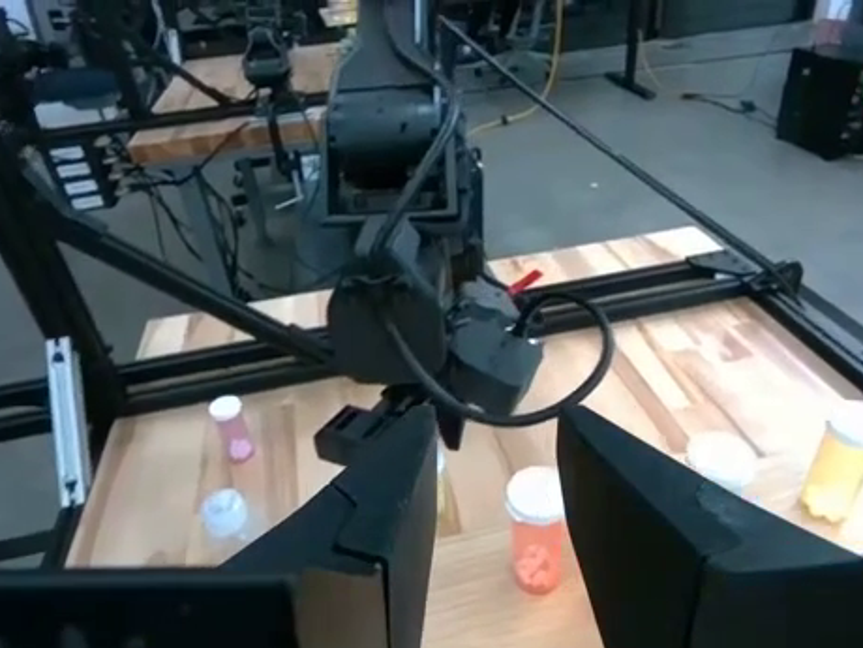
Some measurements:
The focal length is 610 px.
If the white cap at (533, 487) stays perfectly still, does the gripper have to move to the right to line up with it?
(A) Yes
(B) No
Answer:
(A)
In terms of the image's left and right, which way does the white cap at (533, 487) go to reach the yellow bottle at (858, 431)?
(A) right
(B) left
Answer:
(A)
